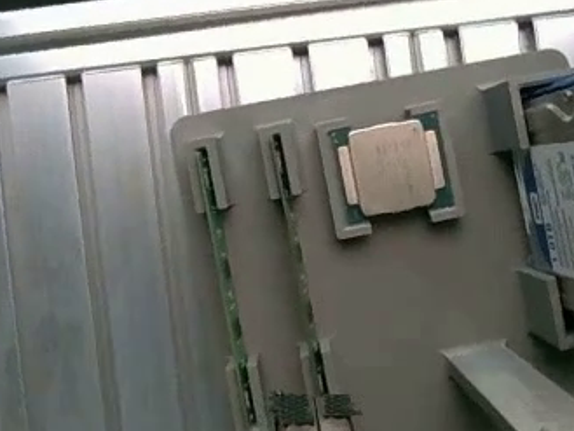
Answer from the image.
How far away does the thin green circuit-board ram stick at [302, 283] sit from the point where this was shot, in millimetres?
347 mm.
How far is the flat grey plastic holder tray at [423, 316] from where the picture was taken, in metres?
0.36 m.
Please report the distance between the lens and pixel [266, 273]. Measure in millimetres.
352 mm.
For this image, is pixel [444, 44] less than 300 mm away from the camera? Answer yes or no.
No.
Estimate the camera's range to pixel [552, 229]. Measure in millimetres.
313 mm.
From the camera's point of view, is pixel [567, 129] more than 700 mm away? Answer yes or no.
No.
